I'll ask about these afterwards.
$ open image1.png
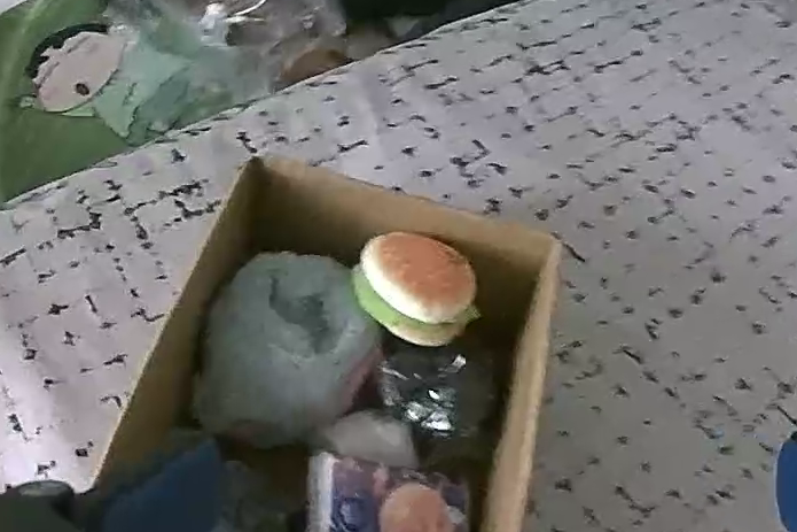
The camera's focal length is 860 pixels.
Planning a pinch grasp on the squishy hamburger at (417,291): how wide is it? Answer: 0.056 m.
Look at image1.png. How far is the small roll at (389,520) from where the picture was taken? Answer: 0.331 m.
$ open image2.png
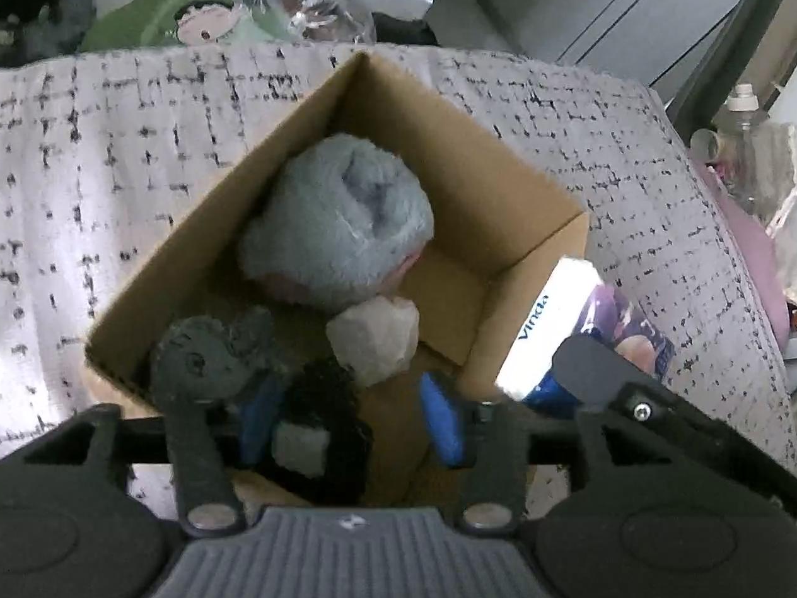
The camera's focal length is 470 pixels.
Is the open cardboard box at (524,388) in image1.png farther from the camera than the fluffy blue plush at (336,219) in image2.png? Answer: Yes.
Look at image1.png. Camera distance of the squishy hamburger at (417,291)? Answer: 0.358 m.
